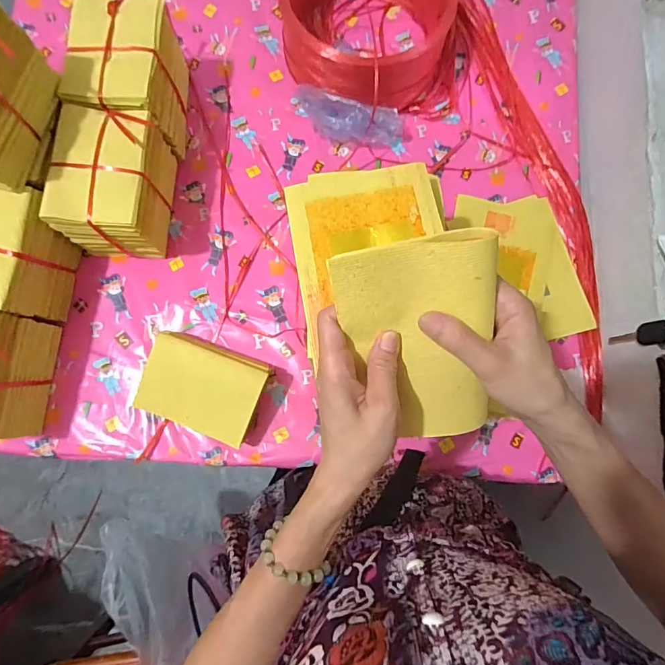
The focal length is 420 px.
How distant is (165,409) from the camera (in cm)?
58.5

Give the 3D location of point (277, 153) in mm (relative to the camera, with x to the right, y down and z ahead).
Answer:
(-91, -301, 697)

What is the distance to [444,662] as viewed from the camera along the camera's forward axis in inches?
8.87

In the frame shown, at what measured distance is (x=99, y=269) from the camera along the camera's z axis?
66.5 centimetres

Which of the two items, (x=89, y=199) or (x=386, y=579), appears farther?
(x=89, y=199)

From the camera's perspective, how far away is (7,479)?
1.322m

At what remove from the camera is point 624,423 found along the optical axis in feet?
1.931

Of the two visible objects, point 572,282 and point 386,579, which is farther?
point 572,282

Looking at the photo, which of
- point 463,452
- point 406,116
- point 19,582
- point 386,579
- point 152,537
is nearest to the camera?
point 386,579

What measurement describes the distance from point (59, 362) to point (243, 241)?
32.8 centimetres

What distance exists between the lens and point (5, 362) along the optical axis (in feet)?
1.807

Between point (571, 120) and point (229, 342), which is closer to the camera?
point (229, 342)

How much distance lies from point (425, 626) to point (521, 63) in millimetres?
854

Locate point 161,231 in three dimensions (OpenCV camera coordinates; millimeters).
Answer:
(-256, -153, 634)

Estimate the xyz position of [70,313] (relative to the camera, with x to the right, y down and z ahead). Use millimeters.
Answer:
(-396, -31, 645)

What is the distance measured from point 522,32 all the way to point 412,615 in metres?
0.899

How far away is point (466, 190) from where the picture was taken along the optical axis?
0.702 metres

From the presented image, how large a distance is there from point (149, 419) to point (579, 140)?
0.864m

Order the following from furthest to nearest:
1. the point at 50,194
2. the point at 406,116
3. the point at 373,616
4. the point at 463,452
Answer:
1. the point at 406,116
2. the point at 463,452
3. the point at 50,194
4. the point at 373,616

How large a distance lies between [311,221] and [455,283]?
0.715ft

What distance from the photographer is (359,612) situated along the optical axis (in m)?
0.267

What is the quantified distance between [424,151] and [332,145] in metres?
0.157

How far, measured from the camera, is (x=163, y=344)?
1.904 feet
